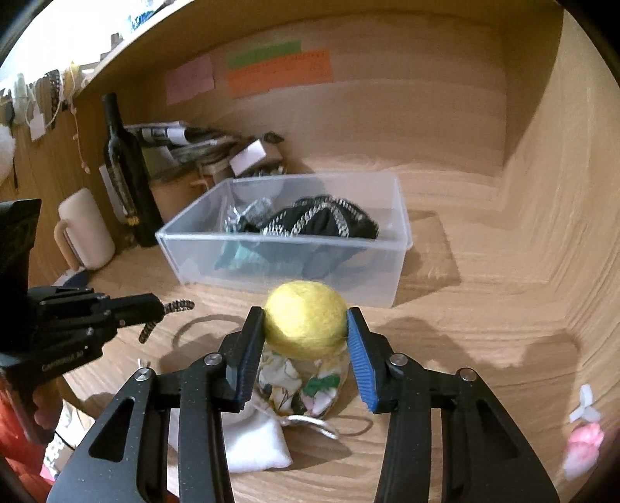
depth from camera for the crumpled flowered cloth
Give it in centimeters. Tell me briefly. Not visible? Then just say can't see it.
The crumpled flowered cloth is at a depth of 14.5 cm.
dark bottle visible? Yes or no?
Yes
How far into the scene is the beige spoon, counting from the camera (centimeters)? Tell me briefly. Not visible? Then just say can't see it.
can't see it
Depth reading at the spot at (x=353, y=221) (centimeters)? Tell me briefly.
The spot at (x=353, y=221) is at a depth of 20.9 cm.
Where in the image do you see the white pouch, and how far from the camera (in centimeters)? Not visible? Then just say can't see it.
(x=256, y=445), 10.2 cm
